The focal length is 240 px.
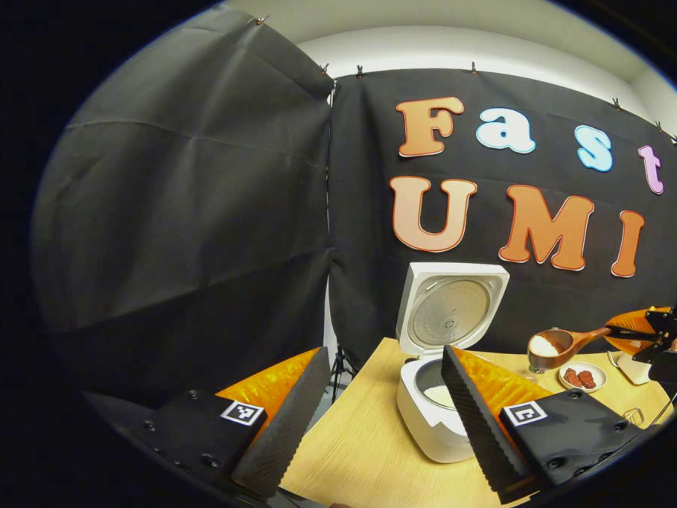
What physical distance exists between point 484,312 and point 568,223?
0.553 m

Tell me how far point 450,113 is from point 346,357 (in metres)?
1.396

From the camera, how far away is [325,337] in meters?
1.152

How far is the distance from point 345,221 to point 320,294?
14.42 inches

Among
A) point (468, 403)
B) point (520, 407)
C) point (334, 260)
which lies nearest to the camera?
point (520, 407)

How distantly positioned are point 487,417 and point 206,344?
24.40 inches

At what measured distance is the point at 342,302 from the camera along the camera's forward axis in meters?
1.043

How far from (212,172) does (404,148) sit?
670 mm

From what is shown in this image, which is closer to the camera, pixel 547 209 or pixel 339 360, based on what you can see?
pixel 547 209

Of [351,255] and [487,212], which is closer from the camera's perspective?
[487,212]

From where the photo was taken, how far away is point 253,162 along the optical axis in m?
0.600

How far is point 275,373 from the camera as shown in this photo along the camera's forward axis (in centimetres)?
11.1

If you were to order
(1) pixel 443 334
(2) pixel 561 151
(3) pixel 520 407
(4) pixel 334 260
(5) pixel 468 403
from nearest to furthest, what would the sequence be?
(3) pixel 520 407 → (5) pixel 468 403 → (1) pixel 443 334 → (2) pixel 561 151 → (4) pixel 334 260

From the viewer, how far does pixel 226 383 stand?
0.535m

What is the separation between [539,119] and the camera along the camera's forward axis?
514 millimetres

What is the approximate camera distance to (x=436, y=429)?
0.235 metres

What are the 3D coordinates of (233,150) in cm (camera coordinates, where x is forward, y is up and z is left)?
(53.0, 30.0, 29.0)

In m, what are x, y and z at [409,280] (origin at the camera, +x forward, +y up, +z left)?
(0.371, -0.049, -0.114)

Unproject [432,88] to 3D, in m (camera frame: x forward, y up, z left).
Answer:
(0.712, 0.804, -0.350)

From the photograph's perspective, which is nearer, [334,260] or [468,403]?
[468,403]

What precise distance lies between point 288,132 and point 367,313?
875 millimetres

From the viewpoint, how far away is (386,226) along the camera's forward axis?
0.876 meters

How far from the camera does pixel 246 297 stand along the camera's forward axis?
2.046 feet
